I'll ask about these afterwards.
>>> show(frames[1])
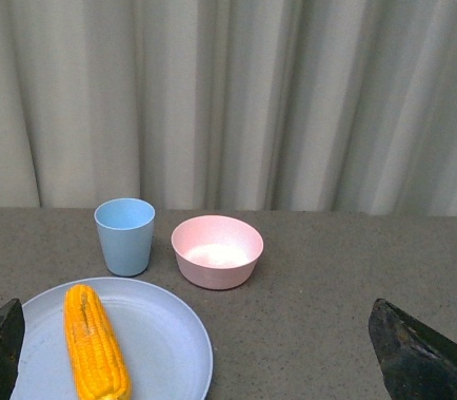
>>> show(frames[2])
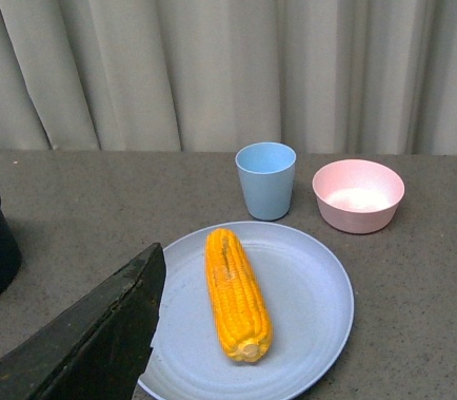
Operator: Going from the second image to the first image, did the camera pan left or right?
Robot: right
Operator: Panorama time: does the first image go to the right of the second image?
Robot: yes
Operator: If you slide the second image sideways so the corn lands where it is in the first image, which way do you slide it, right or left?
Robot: left
